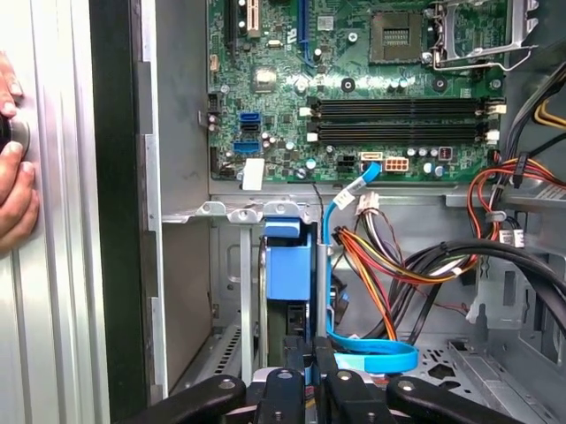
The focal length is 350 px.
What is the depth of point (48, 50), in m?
0.329
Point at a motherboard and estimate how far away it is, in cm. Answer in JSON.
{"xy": [327, 87], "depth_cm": 29.3}
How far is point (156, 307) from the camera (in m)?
0.166
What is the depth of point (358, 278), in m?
0.320
